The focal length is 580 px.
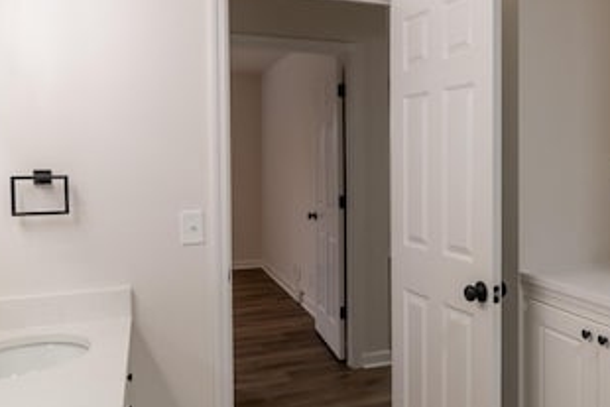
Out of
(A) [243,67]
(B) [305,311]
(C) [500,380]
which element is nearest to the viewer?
(C) [500,380]

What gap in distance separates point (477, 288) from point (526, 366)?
39 cm

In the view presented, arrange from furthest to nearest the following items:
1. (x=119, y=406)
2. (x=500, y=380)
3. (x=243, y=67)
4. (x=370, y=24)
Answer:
(x=243, y=67)
(x=370, y=24)
(x=500, y=380)
(x=119, y=406)

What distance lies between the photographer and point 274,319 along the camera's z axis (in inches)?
202

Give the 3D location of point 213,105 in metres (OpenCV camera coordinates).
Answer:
(-0.32, -0.37, 2.25)

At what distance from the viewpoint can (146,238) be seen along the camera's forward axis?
7.41 ft

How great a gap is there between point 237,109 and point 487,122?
5.70 meters

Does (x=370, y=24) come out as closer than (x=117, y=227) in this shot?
No

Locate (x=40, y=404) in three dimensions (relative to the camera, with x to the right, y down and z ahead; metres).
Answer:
(-0.56, 0.43, 1.42)

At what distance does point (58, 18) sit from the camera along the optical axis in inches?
83.8

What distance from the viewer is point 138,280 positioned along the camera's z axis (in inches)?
89.1

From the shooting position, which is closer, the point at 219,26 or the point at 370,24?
the point at 219,26

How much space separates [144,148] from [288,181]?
3711 millimetres

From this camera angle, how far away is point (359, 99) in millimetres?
3762

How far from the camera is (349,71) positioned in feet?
12.5

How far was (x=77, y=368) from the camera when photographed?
166cm

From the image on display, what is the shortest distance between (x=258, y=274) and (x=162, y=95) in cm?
495

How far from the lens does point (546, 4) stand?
1.92 m

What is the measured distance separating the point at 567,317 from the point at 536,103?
0.75 m

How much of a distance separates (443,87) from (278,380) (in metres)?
2.38

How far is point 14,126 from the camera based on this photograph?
2121mm

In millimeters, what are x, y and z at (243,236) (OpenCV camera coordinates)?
(-692, 397, 7352)

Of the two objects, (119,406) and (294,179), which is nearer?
(119,406)
